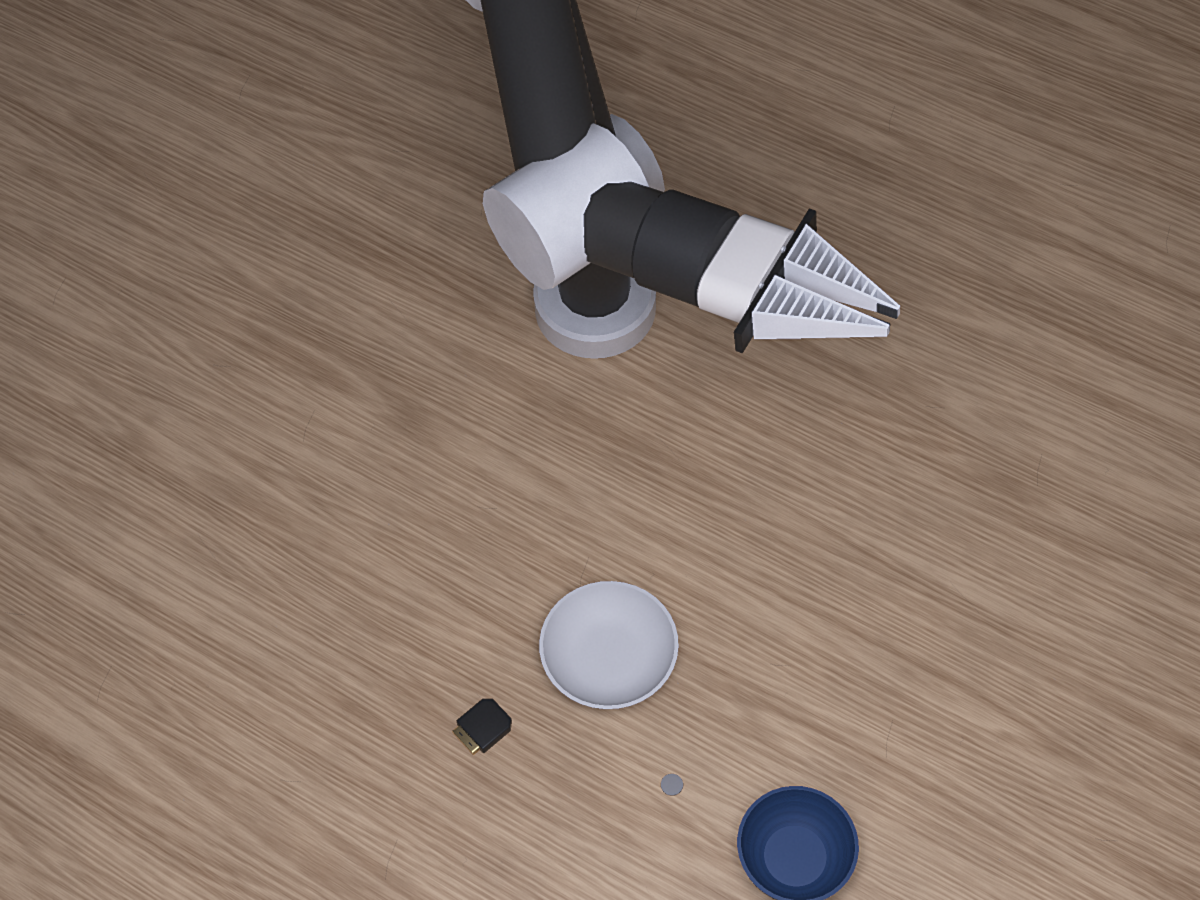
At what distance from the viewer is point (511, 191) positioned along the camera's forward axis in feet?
4.17

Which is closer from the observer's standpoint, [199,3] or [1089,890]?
[1089,890]

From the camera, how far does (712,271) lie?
4.088ft

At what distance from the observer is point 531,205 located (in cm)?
126.6

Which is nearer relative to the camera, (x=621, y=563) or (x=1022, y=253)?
(x=621, y=563)

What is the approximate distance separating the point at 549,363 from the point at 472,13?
1.423 ft

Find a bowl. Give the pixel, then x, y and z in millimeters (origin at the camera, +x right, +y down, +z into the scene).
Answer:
(608,645), at (7, 161, 1502)

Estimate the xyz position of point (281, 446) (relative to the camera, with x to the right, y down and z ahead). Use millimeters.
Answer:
(-281, -3, 1609)

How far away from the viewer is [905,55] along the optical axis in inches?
71.65

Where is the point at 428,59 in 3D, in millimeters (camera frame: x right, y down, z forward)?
(-172, -392, 1832)

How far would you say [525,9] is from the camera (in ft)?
4.31

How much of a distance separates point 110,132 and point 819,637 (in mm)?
860

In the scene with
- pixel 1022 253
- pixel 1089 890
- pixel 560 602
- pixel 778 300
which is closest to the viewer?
pixel 778 300

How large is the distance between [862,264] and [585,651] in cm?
46.6

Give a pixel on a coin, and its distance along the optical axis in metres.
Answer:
(671, 784), 1.443 metres

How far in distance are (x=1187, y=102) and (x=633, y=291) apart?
1.951ft

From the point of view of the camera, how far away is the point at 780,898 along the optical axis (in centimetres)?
136.4

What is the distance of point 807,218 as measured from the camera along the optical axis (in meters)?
1.27

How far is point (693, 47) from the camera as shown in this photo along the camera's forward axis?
1832mm
